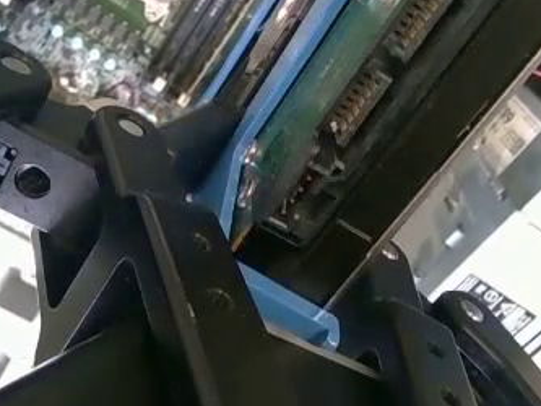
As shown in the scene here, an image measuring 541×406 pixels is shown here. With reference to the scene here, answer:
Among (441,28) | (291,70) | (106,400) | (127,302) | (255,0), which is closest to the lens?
(106,400)

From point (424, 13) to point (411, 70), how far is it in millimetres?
10

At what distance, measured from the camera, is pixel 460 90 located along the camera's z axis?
114 millimetres

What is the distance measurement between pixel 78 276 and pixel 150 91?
377 mm

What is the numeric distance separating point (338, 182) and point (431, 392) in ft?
0.148

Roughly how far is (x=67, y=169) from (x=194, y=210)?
0.024 metres

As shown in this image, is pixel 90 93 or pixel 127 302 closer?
pixel 127 302

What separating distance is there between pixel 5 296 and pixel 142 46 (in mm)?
278

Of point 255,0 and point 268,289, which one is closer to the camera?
point 268,289

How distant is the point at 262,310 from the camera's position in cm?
12.3

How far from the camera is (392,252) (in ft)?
0.444

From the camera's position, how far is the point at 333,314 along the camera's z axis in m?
0.127

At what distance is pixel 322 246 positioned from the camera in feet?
0.415

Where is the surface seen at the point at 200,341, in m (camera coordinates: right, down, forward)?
(-0.008, 0.016, 0.074)

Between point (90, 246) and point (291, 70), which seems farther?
point (291, 70)

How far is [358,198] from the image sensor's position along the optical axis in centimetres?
12.3

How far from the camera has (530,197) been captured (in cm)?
33.6

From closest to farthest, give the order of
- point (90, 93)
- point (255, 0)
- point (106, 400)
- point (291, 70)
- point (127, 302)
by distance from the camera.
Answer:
point (106, 400) → point (127, 302) → point (291, 70) → point (255, 0) → point (90, 93)

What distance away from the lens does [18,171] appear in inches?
3.96

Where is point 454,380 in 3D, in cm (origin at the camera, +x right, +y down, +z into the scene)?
(2.6, 2.6, 9.6)

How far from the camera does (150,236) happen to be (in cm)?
8.7

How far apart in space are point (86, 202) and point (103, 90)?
14.89 inches

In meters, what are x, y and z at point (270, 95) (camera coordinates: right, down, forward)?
(0.000, -0.024, 0.142)
